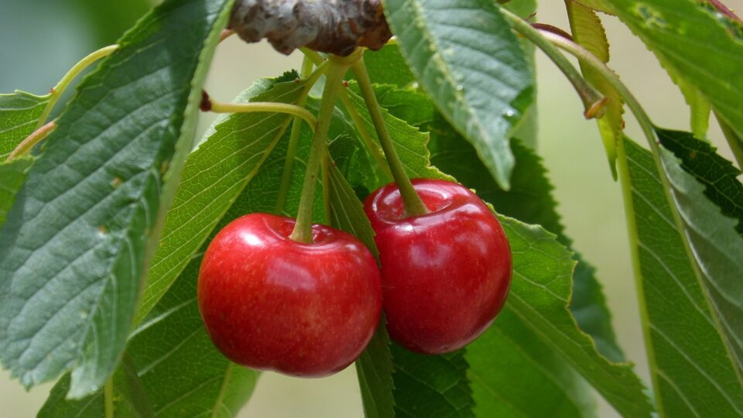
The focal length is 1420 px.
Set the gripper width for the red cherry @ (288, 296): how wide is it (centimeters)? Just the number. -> 2.2
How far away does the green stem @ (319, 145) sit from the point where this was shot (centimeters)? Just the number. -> 18.2
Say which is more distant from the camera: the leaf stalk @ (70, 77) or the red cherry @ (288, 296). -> leaf stalk
